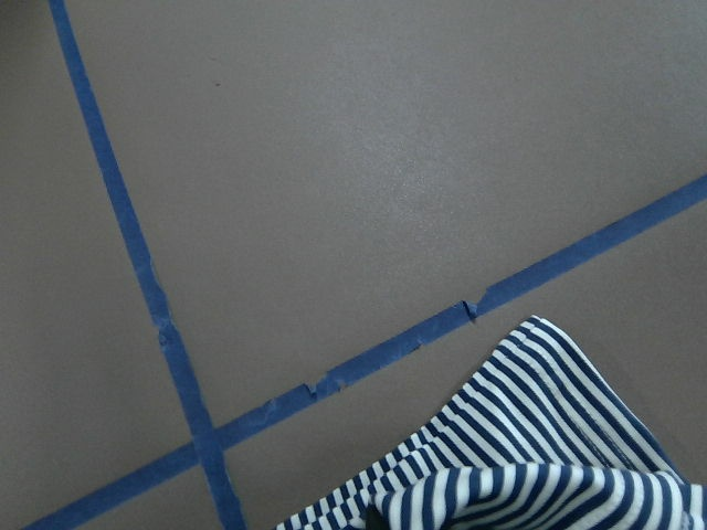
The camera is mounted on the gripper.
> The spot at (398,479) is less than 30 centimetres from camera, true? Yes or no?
Yes.
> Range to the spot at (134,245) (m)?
Maybe 0.260 metres.
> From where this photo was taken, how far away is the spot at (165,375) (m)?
The spot at (165,375) sits about 0.230 metres away.
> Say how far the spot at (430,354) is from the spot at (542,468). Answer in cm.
Just about 6.1 centimetres.
